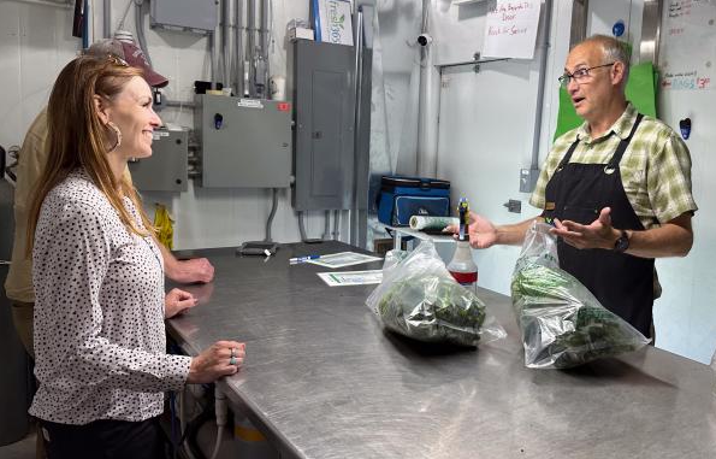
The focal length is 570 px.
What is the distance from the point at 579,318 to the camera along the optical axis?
1131 millimetres

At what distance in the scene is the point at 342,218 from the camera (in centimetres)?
387

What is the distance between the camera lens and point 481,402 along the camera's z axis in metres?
1.02

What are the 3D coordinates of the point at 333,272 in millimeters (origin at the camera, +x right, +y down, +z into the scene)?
(-87, 156, 2067)

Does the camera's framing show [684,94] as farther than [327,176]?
No

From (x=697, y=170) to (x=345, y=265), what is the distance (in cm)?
162

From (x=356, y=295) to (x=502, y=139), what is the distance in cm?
208

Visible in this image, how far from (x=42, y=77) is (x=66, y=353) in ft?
7.59

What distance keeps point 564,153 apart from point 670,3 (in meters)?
1.06

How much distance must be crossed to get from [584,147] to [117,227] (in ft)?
5.16

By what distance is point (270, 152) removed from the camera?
333 centimetres

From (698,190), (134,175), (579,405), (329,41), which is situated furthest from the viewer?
(329,41)

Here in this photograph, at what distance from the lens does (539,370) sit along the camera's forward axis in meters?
1.17

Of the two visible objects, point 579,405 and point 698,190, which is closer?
point 579,405

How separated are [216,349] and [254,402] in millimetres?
178

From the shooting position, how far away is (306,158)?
3560 mm

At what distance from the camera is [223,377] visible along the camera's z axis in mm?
1122

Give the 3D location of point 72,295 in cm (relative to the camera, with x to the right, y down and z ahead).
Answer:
(-52, 12, 104)

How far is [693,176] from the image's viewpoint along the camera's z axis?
2.54 metres

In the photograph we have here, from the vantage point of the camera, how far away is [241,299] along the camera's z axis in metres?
1.69

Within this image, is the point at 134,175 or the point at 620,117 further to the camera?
the point at 134,175

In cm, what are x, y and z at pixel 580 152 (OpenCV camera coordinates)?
(78, -27, 201)

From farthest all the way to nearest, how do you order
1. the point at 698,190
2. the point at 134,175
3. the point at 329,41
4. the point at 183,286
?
1. the point at 329,41
2. the point at 134,175
3. the point at 698,190
4. the point at 183,286
